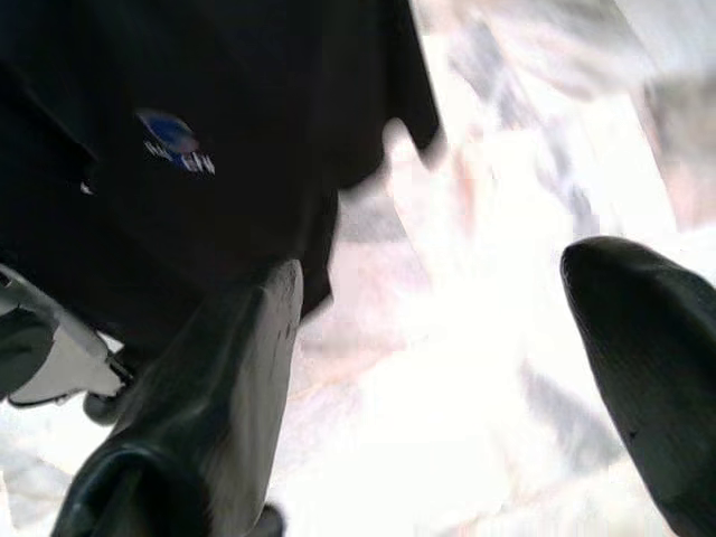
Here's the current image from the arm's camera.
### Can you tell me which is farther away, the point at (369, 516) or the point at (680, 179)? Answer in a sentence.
Of the two, the point at (369, 516) and the point at (680, 179), the farther is the point at (680, 179).

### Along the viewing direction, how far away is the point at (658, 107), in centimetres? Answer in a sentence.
The distance from the camera to the point at (658, 107) is 91.5 cm.

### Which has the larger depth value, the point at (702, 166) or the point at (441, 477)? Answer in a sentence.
Given the point at (702, 166) and the point at (441, 477), the farther one from the lens is the point at (702, 166).

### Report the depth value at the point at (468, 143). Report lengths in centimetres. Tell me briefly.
The depth at the point at (468, 143) is 86.5 cm.

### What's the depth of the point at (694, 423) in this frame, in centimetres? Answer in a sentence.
The range from the camera to the point at (694, 423) is 6.1 cm.

